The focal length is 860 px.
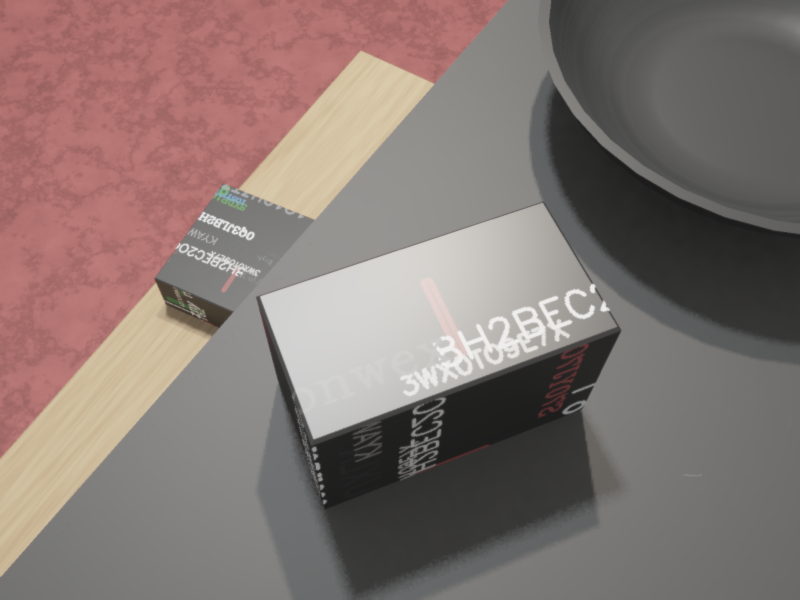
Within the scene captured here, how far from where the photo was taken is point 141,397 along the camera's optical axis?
582mm

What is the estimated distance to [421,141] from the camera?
0.252 metres

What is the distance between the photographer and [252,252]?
0.598 meters

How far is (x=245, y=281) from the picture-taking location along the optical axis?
586 millimetres

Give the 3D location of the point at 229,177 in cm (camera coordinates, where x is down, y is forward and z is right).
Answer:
(-24.7, 173.8, -34.4)

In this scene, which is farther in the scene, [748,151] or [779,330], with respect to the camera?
[748,151]

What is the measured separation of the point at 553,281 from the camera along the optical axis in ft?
0.587

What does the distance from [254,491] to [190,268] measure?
41.3 centimetres

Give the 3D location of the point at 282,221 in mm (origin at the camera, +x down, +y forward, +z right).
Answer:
(-56, 612, -84)

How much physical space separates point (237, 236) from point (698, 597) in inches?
18.38

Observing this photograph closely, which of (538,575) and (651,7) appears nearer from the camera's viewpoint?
(538,575)

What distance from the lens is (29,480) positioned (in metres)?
0.552

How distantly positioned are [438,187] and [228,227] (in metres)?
0.389

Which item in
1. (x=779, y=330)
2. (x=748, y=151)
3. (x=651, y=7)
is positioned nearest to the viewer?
(x=779, y=330)

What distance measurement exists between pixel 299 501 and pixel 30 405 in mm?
1431

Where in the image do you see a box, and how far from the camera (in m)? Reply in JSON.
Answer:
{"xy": [436, 350], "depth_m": 0.170}

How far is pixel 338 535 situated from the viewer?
19.4cm

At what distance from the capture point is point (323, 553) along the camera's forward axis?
0.629 feet
